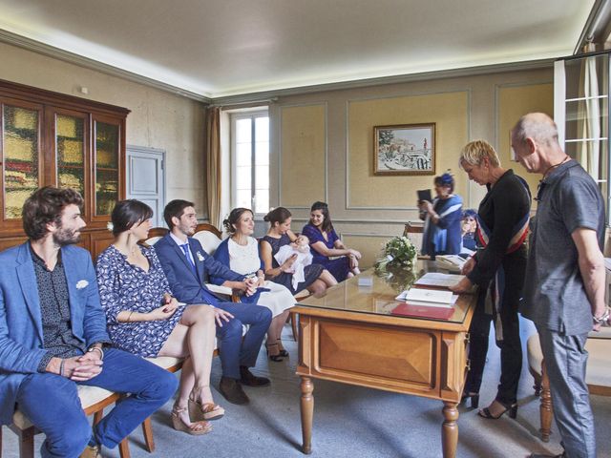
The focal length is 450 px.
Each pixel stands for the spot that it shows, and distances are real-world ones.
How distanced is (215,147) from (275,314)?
187 inches

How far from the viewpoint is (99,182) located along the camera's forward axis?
505cm

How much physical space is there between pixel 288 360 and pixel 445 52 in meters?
4.29

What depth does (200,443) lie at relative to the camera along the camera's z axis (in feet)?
7.13

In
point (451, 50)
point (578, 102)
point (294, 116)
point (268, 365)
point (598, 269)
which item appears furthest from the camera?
point (294, 116)

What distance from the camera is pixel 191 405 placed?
2322mm

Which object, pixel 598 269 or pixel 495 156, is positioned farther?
pixel 495 156

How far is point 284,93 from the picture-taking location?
682 centimetres

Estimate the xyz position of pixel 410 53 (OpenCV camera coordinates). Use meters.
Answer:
(1.30, -2.17, 5.61)

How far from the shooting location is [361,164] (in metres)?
6.49

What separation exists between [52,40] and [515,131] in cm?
524

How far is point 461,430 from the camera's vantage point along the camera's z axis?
2281 millimetres

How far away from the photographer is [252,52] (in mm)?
5559

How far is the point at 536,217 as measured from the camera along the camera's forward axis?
1.85 m

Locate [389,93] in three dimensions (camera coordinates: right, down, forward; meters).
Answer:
(1.15, -1.88, 6.25)

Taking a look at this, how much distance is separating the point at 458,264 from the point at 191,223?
171 centimetres

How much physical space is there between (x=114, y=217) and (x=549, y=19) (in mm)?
4580

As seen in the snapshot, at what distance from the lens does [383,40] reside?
5.15 metres

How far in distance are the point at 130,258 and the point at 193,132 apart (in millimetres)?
5351

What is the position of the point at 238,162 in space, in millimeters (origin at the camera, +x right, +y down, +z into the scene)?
(-1134, -1118, 7625)

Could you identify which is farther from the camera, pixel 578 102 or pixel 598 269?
pixel 578 102

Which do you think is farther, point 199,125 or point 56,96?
point 199,125

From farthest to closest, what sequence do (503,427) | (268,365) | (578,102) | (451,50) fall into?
(451,50)
(578,102)
(268,365)
(503,427)
